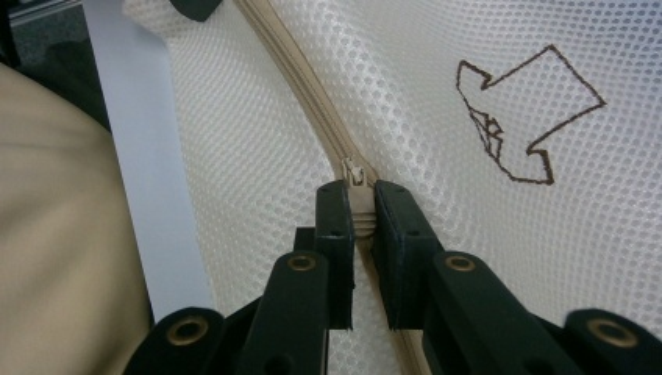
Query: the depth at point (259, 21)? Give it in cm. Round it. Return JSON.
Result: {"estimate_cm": 12}
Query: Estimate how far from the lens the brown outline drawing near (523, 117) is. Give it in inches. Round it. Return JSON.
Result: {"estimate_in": 6}
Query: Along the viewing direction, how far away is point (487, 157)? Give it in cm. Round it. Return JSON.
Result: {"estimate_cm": 15}
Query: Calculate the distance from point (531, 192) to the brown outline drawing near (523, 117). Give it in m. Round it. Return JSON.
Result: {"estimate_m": 0.03}
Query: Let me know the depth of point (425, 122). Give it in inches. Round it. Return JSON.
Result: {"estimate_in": 4}
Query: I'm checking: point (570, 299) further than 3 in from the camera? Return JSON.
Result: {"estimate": true}
